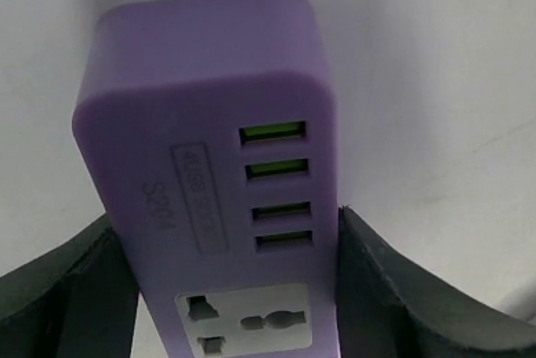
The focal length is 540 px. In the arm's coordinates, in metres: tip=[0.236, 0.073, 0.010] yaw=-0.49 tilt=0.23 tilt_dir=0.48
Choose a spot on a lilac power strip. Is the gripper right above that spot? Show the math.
Lilac power strip: at (205, 119)
Where the gripper would land: (241, 215)
Gap right in the picture: about -0.007 m
Gap up in the picture: about 0.054 m
Picture right, in the arm's axes = (cos(yaw), sin(yaw)) = (cos(-0.49), sin(-0.49)) = (0.882, -0.471)
Picture up, in the arm's axes = (-sin(yaw), cos(yaw)) = (0.471, 0.882)
Move = gap right * picture right + gap up * picture up = -0.007 * (0.882, -0.471) + 0.054 * (0.471, 0.882) = (0.019, 0.051) m
Goal = tip + move = (0.236, 0.073) + (0.019, 0.051) = (0.255, 0.124) m
Length of the move = sqrt(0.019^2 + 0.051^2) = 0.054 m
Lined up (within 0.02 m)? 0.054 >= 0.02, so no
